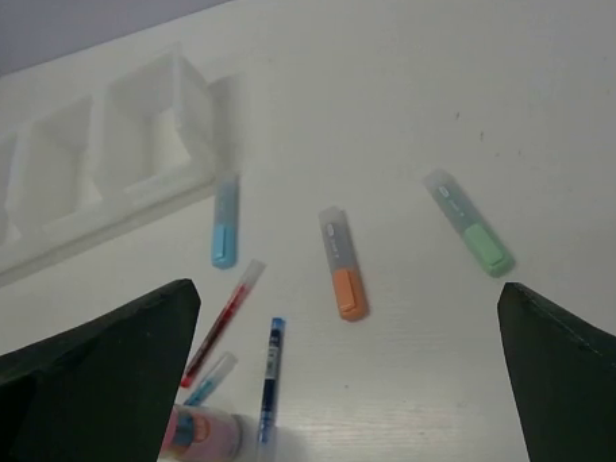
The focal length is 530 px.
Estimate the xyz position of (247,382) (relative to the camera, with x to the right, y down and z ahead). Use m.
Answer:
(-0.055, 0.140, 0.499)

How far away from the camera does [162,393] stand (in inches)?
5.19

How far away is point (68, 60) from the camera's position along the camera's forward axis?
0.91 meters

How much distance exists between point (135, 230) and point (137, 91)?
0.600ft

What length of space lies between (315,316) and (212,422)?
0.12 m

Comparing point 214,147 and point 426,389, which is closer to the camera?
point 426,389

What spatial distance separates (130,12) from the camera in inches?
33.17

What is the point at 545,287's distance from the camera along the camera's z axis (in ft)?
1.35

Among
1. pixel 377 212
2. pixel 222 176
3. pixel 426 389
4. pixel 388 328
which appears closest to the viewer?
pixel 426 389

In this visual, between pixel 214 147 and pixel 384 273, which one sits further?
pixel 214 147

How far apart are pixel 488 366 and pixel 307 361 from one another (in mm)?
161

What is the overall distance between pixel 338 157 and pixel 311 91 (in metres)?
0.11

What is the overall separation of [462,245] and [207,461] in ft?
0.92

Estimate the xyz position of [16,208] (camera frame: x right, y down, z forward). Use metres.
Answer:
(-0.337, -0.026, 0.652)

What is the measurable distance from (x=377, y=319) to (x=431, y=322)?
0.05m

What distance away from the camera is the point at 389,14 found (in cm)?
62.4

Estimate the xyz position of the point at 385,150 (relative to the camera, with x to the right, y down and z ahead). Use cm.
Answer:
(8.0, -8.2, 53.9)

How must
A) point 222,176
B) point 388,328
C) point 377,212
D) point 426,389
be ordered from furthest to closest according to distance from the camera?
point 222,176 → point 377,212 → point 388,328 → point 426,389

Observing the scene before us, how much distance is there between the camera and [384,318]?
46.4 cm

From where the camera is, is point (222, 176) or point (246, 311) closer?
point (246, 311)

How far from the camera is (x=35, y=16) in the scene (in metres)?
0.87

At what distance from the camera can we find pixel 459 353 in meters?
0.42

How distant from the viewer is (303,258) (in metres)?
0.53
